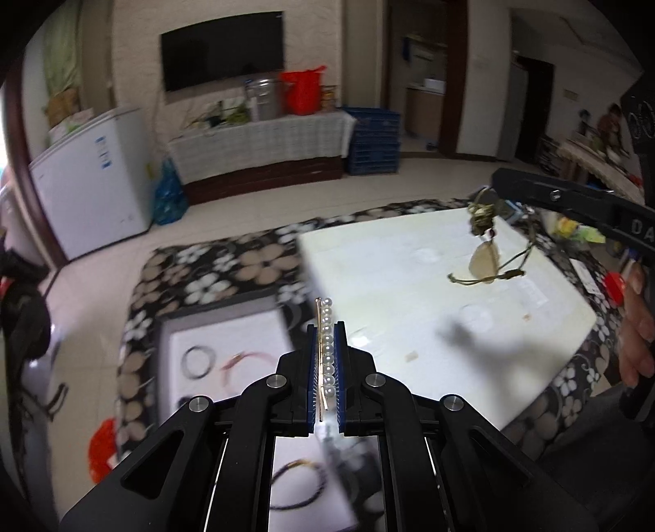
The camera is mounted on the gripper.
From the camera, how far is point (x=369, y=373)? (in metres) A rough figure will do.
roughly 0.08 m
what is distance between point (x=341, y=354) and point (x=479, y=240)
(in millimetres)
roughly 303 mm
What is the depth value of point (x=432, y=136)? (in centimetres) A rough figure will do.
roughly 255 cm
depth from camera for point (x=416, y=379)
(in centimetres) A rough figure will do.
roughly 17 cm
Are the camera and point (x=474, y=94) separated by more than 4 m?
no
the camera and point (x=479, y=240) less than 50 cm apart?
yes
